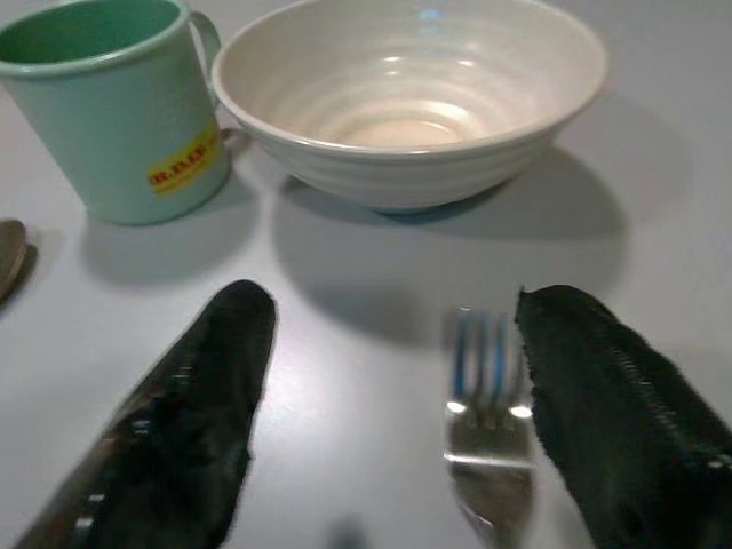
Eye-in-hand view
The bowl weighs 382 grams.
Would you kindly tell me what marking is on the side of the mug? A yellow label with red lettering
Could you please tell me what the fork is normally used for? It is normally used for picking up and eating food.
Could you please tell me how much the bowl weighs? 382 grams
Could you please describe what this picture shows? A green mug, a white bowl and a metal fork sit on a pale tabletop, with two black gripper fingers in the foreground.
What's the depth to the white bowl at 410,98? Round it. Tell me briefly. Close to 25 centimeters.
